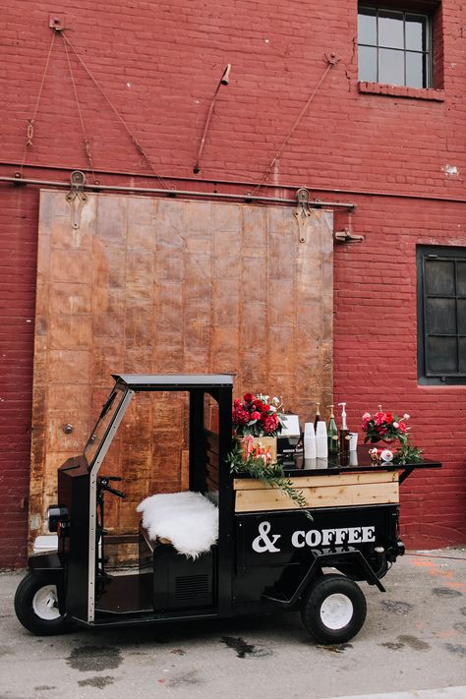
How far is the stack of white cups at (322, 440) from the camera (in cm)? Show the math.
Edge pixels: (321, 420), (322, 459)
Physical span ≈ 31.1 cm
Apparent span = √((322 − 321)² + (459 − 420)²) = 39 px
Focal length ≈ 630 px
Distance = focal length × physical span / apparent span = 630 × 31.1 / 39 = 502.4 cm
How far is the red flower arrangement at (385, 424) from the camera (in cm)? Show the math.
Edge pixels: (361, 427), (409, 427)
Physical span ≈ 39.2 cm
Apparent span = 409 − 361 = 48 px
Distance = focal length × physical span / apparent span = 630 × 39.2 / 48 = 514.5 cm
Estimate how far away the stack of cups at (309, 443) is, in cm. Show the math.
Edge pixels: (308, 422), (310, 460)
Physical span ≈ 29.6 cm
Apparent span = √((310 − 308)² + (460 − 422)²) = 38 px
Distance = focal length × physical span / apparent span = 630 × 29.6 / 38 = 490.7 cm
